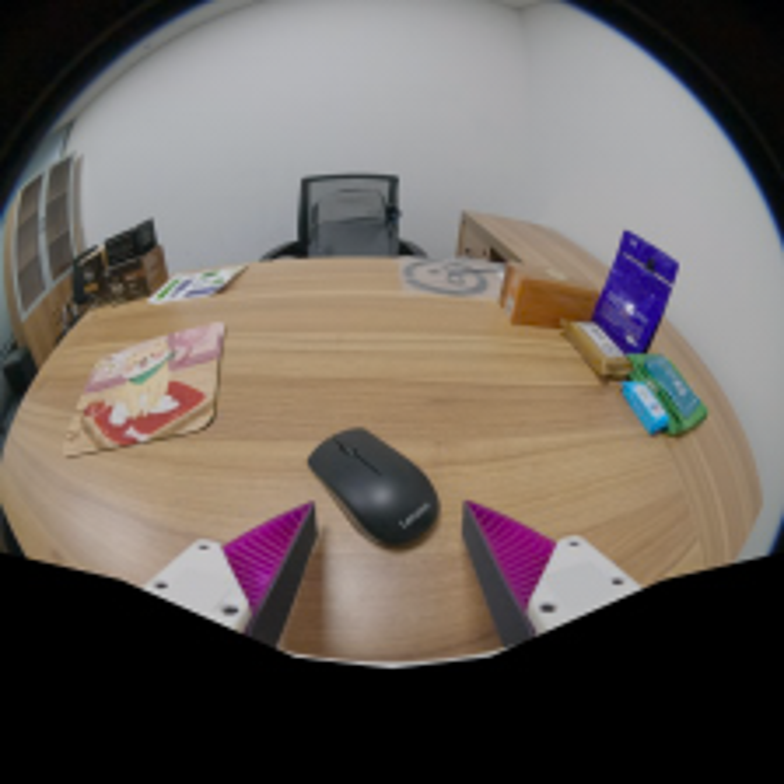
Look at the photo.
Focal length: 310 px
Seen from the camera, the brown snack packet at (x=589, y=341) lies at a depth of 0.362 m.
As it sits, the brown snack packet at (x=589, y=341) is 0.032 m tall.
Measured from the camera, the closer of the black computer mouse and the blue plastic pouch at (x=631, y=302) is the black computer mouse.
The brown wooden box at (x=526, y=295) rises 0.075 m from the tabletop.
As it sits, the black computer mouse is 0.034 m tall.
